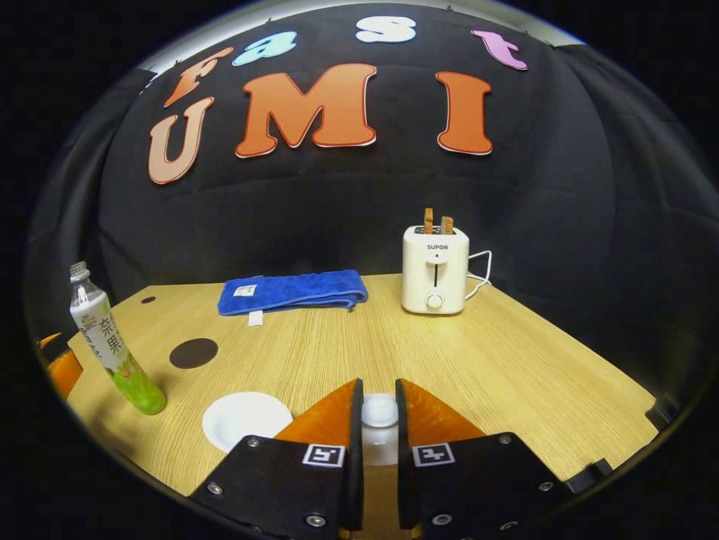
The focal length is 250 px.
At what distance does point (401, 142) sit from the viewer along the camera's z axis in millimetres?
536

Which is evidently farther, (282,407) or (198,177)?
(198,177)

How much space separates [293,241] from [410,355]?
0.462 m

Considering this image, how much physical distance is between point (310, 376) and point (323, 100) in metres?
0.693

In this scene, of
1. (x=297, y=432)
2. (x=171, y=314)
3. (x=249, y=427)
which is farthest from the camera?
(x=171, y=314)

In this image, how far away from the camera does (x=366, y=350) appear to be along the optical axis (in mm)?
346

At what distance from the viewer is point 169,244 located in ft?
2.003

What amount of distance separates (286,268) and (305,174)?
30.0cm

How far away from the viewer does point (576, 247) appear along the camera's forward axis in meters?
0.500

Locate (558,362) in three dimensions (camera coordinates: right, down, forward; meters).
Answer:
(0.284, 0.149, 0.229)

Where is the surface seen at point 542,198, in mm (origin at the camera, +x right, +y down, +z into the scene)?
(556, -258, 545)

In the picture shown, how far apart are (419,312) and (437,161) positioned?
0.448 meters

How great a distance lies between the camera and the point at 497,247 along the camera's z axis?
2.167ft

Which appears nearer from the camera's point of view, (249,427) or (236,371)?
(249,427)

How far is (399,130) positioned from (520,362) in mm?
633

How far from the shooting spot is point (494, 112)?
47.7 cm

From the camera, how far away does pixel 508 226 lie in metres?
0.635

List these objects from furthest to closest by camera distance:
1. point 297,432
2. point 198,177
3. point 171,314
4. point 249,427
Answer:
1. point 198,177
2. point 171,314
3. point 249,427
4. point 297,432

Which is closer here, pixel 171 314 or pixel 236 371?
pixel 236 371

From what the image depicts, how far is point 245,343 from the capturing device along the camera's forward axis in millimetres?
366

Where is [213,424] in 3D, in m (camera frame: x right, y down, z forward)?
(-0.127, 0.145, 0.131)

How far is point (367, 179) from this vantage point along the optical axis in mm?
579

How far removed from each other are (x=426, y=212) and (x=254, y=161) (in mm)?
473
